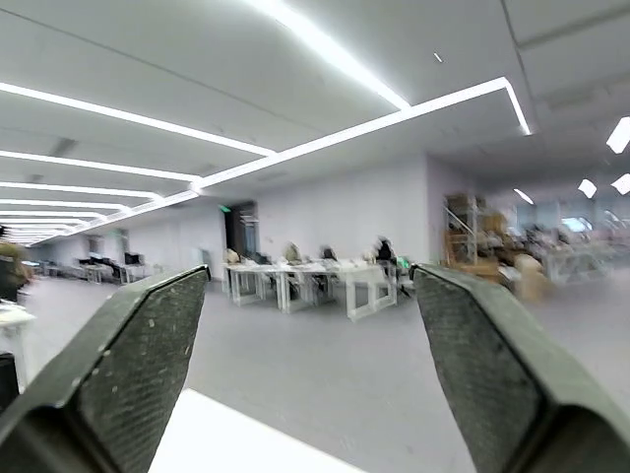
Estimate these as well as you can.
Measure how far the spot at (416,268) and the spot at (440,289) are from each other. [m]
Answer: 0.017m
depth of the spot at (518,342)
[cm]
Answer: It's about 5.6cm away.
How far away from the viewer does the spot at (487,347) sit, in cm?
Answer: Roughly 6.1cm from the viewpoint.
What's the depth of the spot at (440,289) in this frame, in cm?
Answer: It's 8.1cm away.
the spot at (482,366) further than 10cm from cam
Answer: no
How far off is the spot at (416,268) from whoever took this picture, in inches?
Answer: 3.8in or so.
